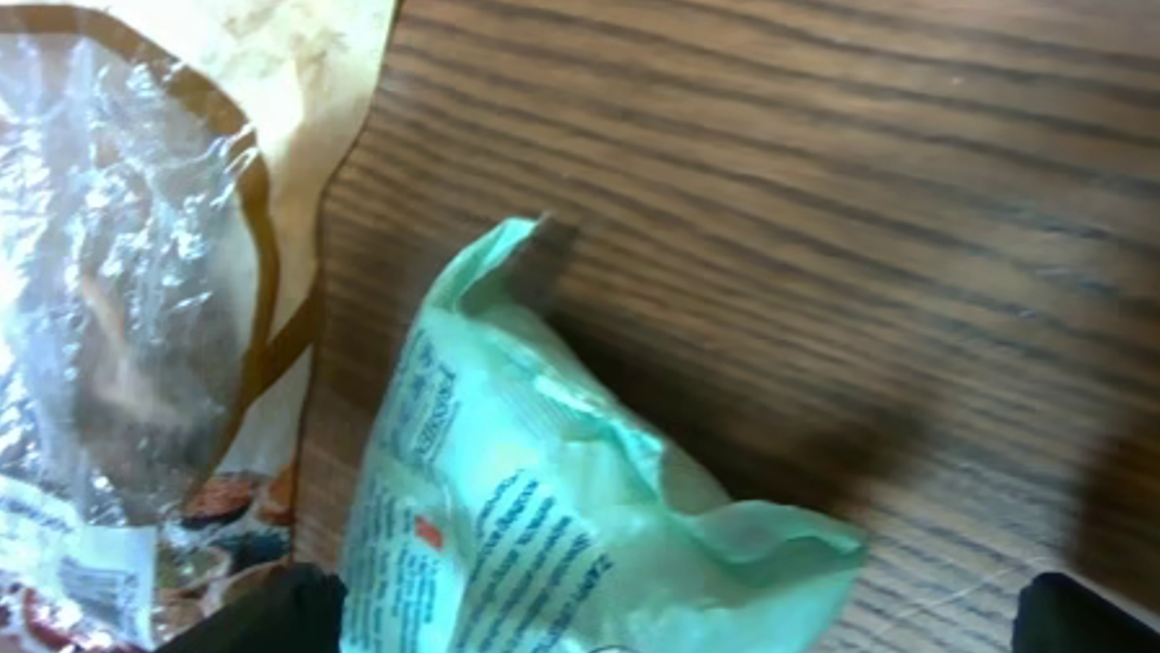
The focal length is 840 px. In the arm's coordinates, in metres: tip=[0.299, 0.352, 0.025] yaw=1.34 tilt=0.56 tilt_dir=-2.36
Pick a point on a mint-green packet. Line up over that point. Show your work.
Mint-green packet: pixel (586, 602)
Going straight down, the gripper lands at: (702, 607)
Offset right in the picture: about -0.014 m
Offset up in the picture: about -0.002 m
Picture right, in the arm's axes = (cos(yaw), sin(yaw)) = (cos(1.34), sin(1.34)) = (0.229, 0.973)
Picture up, in the arm's axes = (-sin(yaw), cos(yaw)) = (-0.973, 0.229)
Move = offset right * picture right + offset up * picture up = -0.014 * (0.229, 0.973) + (-0.002) * (-0.973, 0.229) = (-0.001, -0.014) m
New position = tip + move = (0.299, 0.352) + (-0.001, -0.014) = (0.298, 0.338) m
Length of the move = sqrt((-0.001)^2 + (-0.014)^2) = 0.014 m
Lined up before the move (within 0.02 m)? 0.014 < 0.02, so yes
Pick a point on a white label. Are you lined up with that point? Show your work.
White label: pixel (11, 524)
Going straight down, the gripper lands at: (702, 607)
Offset right in the picture: about -0.151 m
Offset up in the picture: about -0.020 m, after correcting for the viewing angle (in raw pixels, the point is above the landing spot)
Picture right, in the arm's axes = (cos(yaw), sin(yaw)) = (cos(1.34), sin(1.34)) = (0.229, 0.973)
Picture up, in the arm's axes = (-sin(yaw), cos(yaw)) = (-0.973, 0.229)
Move = offset right * picture right + offset up * picture up = -0.151 * (0.229, 0.973) + (-0.020) * (-0.973, 0.229) = (-0.015, -0.152) m
New position = tip + move = (0.299, 0.352) + (-0.015, -0.152) = (0.284, 0.200) m
Length of the move = sqrt((-0.015)^2 + (-0.152)^2) = 0.153 m
Lined up (within 0.02 m)? 0.153 >= 0.02, so no
